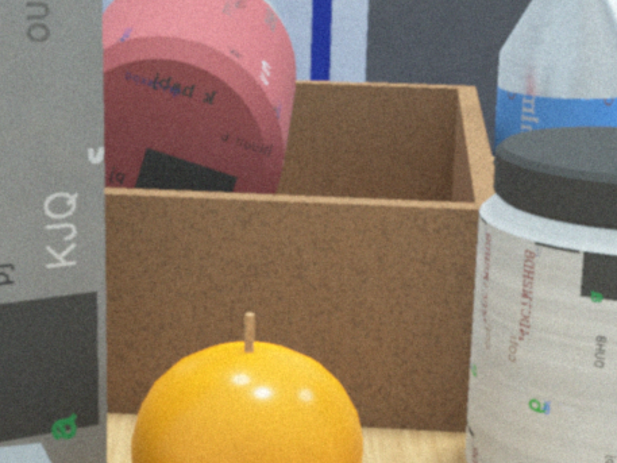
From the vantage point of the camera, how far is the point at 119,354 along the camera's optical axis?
1.571ft

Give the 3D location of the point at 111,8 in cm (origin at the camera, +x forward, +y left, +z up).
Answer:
(55.9, 7.5, 8.5)

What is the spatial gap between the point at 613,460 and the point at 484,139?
0.669 feet

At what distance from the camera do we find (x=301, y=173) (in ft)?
2.353

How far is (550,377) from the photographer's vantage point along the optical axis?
1.304ft

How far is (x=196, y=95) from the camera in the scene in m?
0.500

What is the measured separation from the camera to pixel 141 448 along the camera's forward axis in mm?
369

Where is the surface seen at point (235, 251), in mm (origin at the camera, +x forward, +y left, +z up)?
(467, 23, -6)

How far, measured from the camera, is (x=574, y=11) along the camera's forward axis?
60.9 cm

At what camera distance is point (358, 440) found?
376 mm

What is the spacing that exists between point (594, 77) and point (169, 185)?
0.195 m

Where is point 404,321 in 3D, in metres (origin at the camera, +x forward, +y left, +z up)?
(0.469, -0.031, -0.029)

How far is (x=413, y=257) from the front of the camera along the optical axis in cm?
46.3

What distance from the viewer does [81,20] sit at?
0.390m
